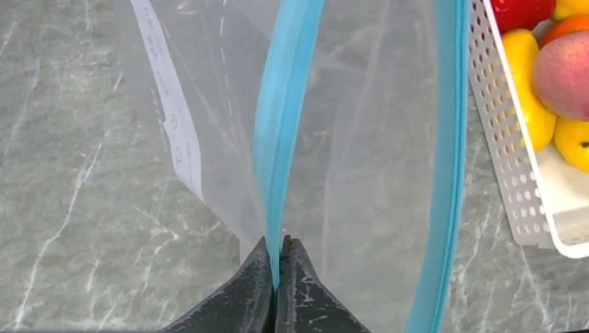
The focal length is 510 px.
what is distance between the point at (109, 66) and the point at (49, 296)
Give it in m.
0.202 m.
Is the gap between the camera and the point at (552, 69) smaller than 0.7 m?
Yes.
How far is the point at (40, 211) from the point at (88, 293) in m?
0.079 m.
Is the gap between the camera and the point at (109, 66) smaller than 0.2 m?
No.
